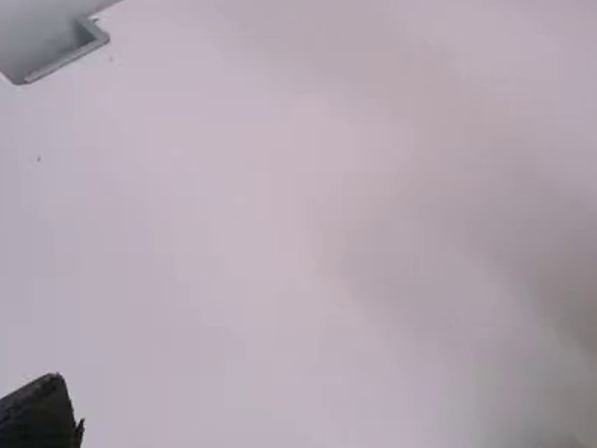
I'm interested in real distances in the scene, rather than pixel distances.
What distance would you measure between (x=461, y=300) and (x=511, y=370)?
0.132 ft

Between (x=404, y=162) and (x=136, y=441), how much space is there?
195 millimetres

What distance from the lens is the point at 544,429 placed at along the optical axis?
0.26m

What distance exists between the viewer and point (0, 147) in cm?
34.5

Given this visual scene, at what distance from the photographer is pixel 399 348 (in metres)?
0.28

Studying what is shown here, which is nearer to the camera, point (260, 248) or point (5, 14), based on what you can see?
point (260, 248)

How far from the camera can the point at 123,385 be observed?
0.892 ft

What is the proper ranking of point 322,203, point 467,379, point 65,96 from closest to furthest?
point 467,379 → point 322,203 → point 65,96

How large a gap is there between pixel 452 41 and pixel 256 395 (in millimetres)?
267

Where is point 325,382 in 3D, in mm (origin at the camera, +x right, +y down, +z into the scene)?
(13, 71, 270)

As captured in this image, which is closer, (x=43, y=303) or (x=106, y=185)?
(x=43, y=303)

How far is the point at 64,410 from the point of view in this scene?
9.8 cm

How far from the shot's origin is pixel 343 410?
26.3 cm

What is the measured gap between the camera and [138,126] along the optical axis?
13.90 inches

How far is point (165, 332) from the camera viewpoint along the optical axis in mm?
285

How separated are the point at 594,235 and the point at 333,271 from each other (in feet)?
0.48

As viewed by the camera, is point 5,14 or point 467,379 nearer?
point 467,379

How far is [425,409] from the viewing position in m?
0.26

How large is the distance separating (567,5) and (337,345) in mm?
317

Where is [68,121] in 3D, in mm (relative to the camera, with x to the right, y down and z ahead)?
(-133, -60, 355)

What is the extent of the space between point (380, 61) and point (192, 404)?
240 mm

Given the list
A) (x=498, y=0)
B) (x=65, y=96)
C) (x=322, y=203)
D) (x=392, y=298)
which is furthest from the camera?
(x=498, y=0)

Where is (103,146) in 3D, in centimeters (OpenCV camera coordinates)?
(-11.0, -4.5, 34.5)
